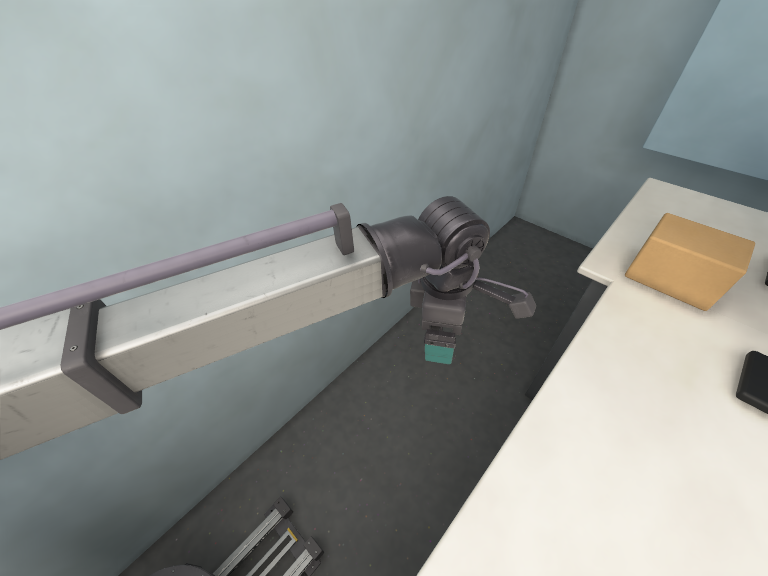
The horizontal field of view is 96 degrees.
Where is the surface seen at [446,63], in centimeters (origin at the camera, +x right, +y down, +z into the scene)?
(23.5, -84.4, 129.8)

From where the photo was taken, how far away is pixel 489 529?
0.65 metres

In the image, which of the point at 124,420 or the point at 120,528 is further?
the point at 120,528

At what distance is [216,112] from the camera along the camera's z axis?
2.599ft

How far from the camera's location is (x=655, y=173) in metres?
2.02

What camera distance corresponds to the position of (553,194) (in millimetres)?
2509

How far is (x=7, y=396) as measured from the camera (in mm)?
242

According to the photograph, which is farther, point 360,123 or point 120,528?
point 120,528

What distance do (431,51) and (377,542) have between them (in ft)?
6.10

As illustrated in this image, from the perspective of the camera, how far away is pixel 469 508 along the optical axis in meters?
0.67

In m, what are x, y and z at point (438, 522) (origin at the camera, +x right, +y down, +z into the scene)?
(0.223, 0.962, 1.415)

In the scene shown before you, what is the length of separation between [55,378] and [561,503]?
2.630 ft

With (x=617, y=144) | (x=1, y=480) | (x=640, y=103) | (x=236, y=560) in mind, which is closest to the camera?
(x=1, y=480)

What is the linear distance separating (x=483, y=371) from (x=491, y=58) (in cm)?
150.1

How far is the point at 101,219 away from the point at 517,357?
1879mm

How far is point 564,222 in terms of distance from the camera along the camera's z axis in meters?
2.57

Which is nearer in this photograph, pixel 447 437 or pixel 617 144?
pixel 447 437

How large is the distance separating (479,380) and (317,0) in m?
1.70

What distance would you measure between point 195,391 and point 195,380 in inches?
2.01

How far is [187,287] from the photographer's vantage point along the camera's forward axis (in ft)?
1.02

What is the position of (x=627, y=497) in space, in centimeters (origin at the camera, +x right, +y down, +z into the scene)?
(47.6, 41.0, 67.5)

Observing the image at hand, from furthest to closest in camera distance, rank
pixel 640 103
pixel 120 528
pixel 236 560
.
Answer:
pixel 640 103
pixel 236 560
pixel 120 528

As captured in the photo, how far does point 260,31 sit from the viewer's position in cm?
77.8
